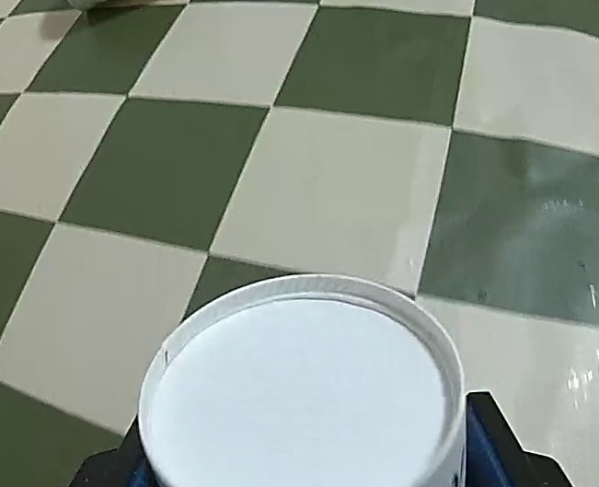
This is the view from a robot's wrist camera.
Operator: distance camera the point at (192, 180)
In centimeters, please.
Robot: 24.1
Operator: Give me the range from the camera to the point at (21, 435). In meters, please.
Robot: 0.197
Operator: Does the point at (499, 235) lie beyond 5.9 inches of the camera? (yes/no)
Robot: Yes
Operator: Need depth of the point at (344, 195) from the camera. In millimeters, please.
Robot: 223
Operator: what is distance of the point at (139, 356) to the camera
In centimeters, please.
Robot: 20.5
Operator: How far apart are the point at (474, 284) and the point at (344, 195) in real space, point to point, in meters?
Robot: 0.062
